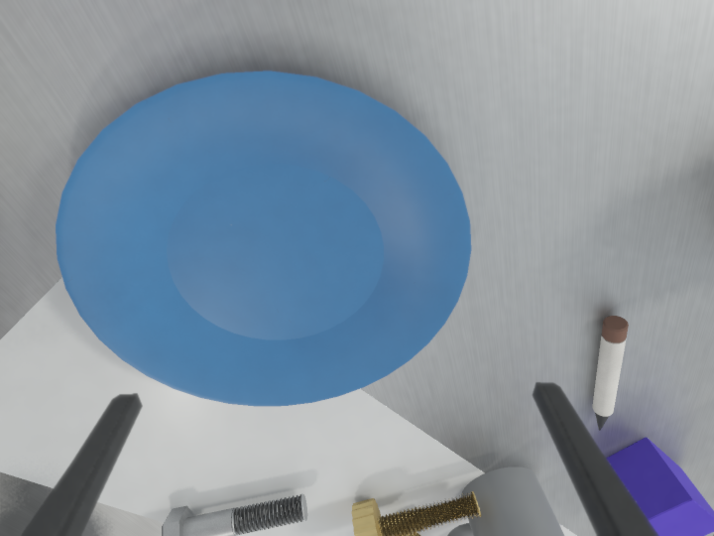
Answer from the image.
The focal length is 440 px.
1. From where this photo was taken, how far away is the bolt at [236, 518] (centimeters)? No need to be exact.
34 cm.
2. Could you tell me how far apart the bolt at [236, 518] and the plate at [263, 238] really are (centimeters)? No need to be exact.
25 cm.
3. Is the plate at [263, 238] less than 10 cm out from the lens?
No.
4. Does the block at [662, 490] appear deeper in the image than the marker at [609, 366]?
Yes.
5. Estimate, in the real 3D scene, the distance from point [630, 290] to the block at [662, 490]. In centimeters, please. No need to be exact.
20 cm.
